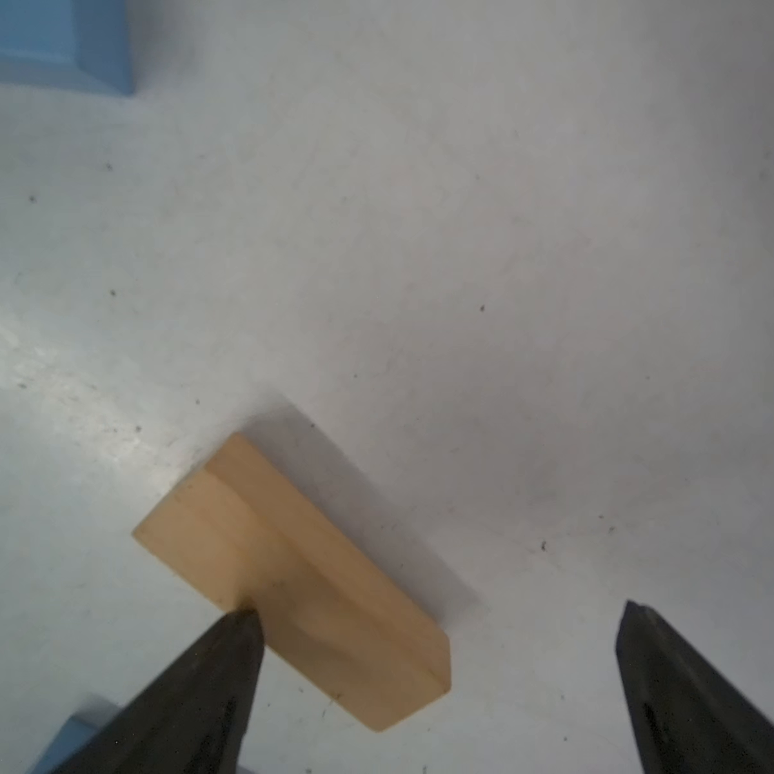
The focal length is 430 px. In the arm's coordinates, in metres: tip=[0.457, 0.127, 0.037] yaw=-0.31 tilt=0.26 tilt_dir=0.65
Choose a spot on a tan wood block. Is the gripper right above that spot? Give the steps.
Tan wood block: pixel (235, 530)
Spot straight below the gripper: (433, 575)
Error right in the picture ≈ -0.042 m
Error up in the picture ≈ 0.024 m
Picture right, in the arm's axes = (cos(yaw), sin(yaw)) = (cos(-0.31), sin(-0.31)) = (0.952, -0.305)
Picture up, in the arm's axes = (-sin(yaw), cos(yaw)) = (0.305, 0.952)
Move = error right · picture right + error up · picture up = -0.042 · (0.952, -0.305) + 0.024 · (0.305, 0.952) = (-0.033, 0.036) m
New position = tip + move = (0.457, 0.127) + (-0.033, 0.036) = (0.424, 0.163) m
Length of the move = √((-0.033)² + 0.036²) = 0.049 m
Lined up (within 0.02 m)? 0.049 ≥ 0.02, so no
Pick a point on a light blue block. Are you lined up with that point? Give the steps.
Light blue block: pixel (59, 44)
Spot straight below the gripper: (433, 575)
Error right in the picture ≈ -0.057 m
Error up in the picture ≈ 0.102 m
Picture right, in the arm's axes = (cos(yaw), sin(yaw)) = (cos(-0.31), sin(-0.31)) = (0.952, -0.305)
Picture up, in the arm's axes = (-sin(yaw), cos(yaw)) = (0.305, 0.952)
Move = error right · picture right + error up · picture up = -0.057 · (0.952, -0.305) + 0.102 · (0.305, 0.952) = (-0.023, 0.114) m
New position = tip + move = (0.457, 0.127) + (-0.023, 0.114) = (0.434, 0.241) m
Length of the move = √((-0.023)² + 0.114²) = 0.116 m
Lined up (within 0.02 m)? 0.116 ≥ 0.02, so no
